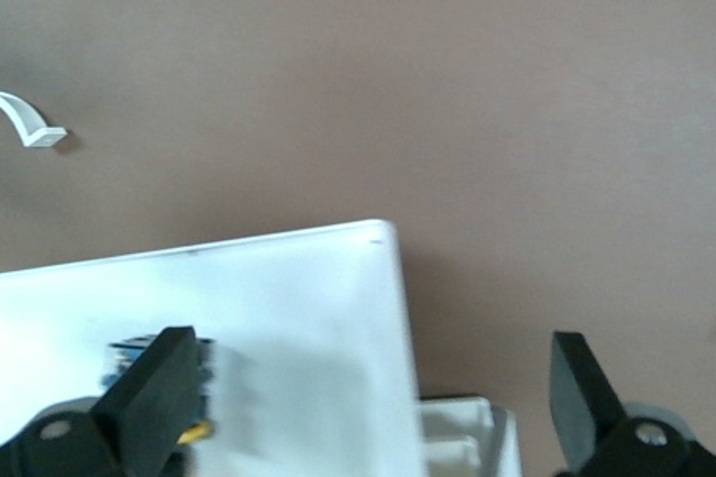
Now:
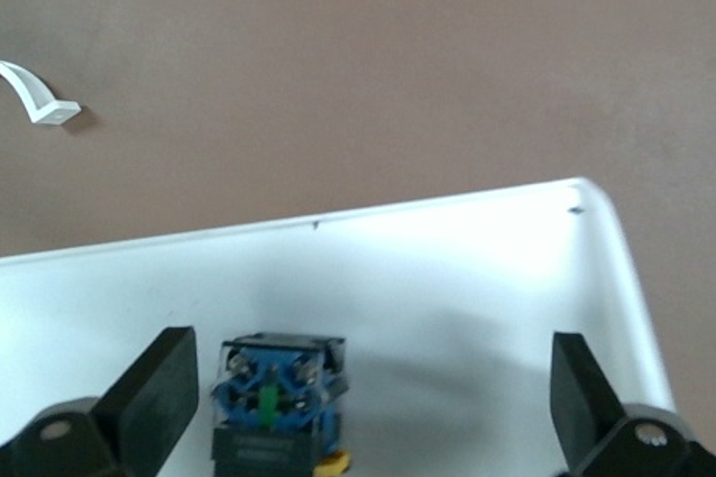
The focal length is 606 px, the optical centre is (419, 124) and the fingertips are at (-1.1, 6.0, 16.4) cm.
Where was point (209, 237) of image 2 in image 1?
[116, 262]
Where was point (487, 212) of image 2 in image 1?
[312, 246]
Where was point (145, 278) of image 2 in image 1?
[77, 293]
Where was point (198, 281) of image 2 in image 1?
[111, 297]
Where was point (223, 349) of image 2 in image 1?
[110, 350]
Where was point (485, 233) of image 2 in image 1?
[311, 261]
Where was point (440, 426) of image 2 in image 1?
[294, 407]
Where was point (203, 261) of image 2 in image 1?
[113, 282]
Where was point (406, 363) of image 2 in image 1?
[260, 359]
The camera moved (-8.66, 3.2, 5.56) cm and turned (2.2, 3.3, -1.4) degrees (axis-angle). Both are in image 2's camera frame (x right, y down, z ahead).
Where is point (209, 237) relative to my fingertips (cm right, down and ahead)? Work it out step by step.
In image 1: (116, 262)
Lens distortion: small
With the camera's turn undone = (116, 262) rotated by (-2.2, -3.3, 1.4) degrees = (64, 283)
Shift in x = 64 - 209 = -145 px
Pixels from centre = 64 - 419 = -355 px
Depth = (focal length * move right - pixels from centre * move ahead) / shift = (606 * (-8.66) - (-355) * 5.56) / (-145) = (-5247.96 - (-1973.8)) / (-145) = -3274.16 / (-145) = 22.6 cm
Right of the camera = (x - centre x) * depth / focal length = (209 - 419) * 22.6 / 606 = -7.8 cm
Down from the camera = (y - centre y) * depth / focal length = (237 - 124) * 22.6 / 606 = 4.2 cm
Offset = (right, down, depth) - fingertips = (-7.8, 4.2, 22.6) - (-1.1, 6.0, 16.4) = (-6.7, -1.8, 6.2) cm
Between the fingers? no
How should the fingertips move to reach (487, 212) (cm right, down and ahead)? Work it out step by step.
In image 1: (312, 246)
Lens distortion: small
With the camera's turn undone = (312, 246) rotated by (-2.2, -3.3, 1.4) degrees = (271, 269)
Shift in x = 271 - 487 = -216 px
Pixels from centre = 271 - 419 = -148 px
Depth = (focal length * move right - pixels from centre * move ahead) / shift = (606 * (-8.66) - (-148) * 5.56) / (-216) = (-5247.96 - (-822.88)) / (-216) = -4425.08 / (-216) = 20.5 cm
Right of the camera = (x - centre x) * depth / focal length = (487 - 419) * 20.5 / 606 = 2.3 cm
Down from the camera = (y - centre y) * depth / focal length = (212 - 124) * 20.5 / 606 = 3.0 cm
Offset = (right, down, depth) - fingertips = (2.3, 3.0, 20.5) - (-1.1, 6.0, 16.4) = (3.4, -3.0, 4.1) cm
Between the fingers? no
